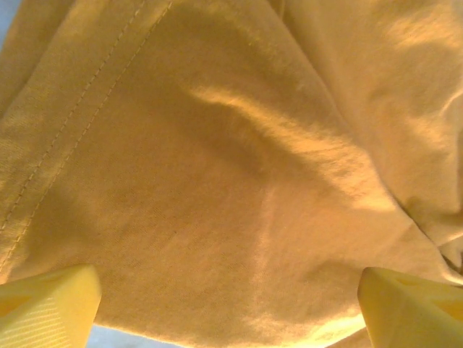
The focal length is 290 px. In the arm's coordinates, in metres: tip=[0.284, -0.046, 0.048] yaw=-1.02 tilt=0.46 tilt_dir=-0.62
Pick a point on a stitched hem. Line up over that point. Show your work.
Stitched hem: at (80, 109)
Spot straight below the gripper: (198, 238)
Error right in the image ~ -0.039 m
Error up in the image ~ 0.055 m
Image right, in the arm's axes = (cos(yaw), sin(yaw)) = (cos(-1.02), sin(-1.02)) = (0.523, -0.852)
Image up, in the arm's axes = (-sin(yaw), cos(yaw)) = (0.852, 0.523)
Move = error right * image right + error up * image up = -0.039 * (0.523, -0.852) + 0.055 * (0.852, 0.523) = (0.026, 0.062) m
New position = tip + move = (0.284, -0.046) + (0.026, 0.062) = (0.310, 0.016) m
Length of the move = sqrt(0.026**2 + 0.062**2) = 0.067 m
Lined up before the move (within 0.02 m)? 0.067 >= 0.02, so no
